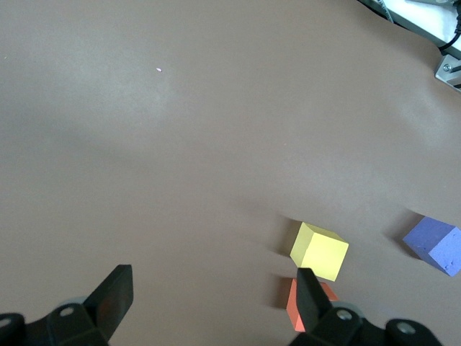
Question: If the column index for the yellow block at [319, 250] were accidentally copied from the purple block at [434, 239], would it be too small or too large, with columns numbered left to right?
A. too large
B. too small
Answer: A.

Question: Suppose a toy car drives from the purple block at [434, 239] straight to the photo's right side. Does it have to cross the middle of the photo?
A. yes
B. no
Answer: B.

